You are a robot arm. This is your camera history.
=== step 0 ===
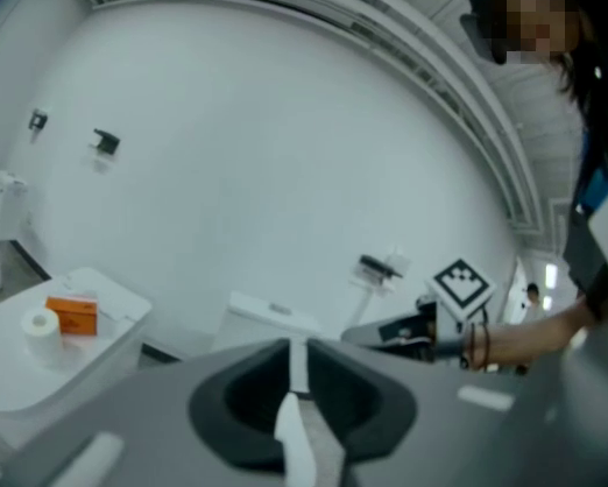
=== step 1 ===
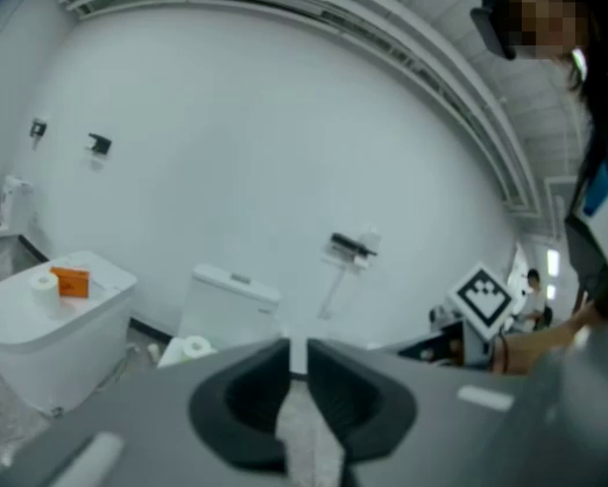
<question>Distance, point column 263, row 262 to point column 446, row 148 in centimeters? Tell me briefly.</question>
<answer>My estimate is 185.2 cm.</answer>
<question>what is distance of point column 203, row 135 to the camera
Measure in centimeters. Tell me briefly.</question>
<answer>About 84.1 cm.</answer>
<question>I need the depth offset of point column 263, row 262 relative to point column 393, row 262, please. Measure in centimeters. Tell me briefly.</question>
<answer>Just about -21.1 cm.</answer>
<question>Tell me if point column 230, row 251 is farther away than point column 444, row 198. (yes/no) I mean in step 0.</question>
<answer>no</answer>
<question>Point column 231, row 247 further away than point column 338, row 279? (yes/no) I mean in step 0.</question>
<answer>no</answer>
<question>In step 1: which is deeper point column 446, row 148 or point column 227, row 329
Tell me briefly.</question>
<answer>The more distant is point column 446, row 148.</answer>
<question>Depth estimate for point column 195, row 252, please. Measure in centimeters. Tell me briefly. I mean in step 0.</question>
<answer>78.9 cm from the camera.</answer>
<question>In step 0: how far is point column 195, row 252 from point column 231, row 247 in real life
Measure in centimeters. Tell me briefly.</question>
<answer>Close to 18.7 cm.</answer>
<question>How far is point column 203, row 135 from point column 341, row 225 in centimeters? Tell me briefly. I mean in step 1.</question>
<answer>Close to 98.3 cm.</answer>
